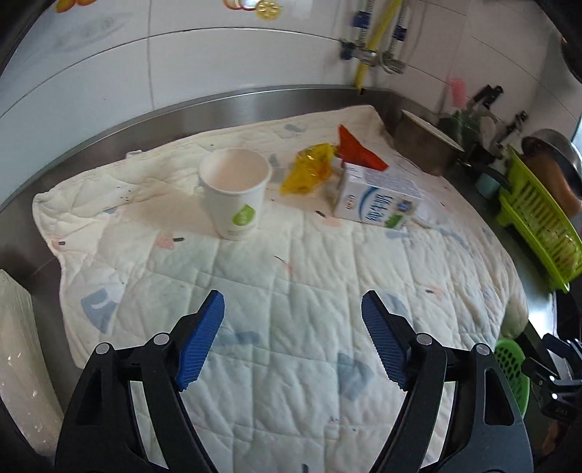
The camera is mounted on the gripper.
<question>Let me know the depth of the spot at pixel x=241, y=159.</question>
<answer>22.9 cm</answer>
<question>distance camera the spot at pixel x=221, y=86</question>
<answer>26.8 cm</answer>
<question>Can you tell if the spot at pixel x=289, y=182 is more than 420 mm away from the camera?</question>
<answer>no</answer>
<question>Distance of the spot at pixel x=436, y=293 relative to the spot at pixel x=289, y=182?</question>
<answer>25.2 cm</answer>
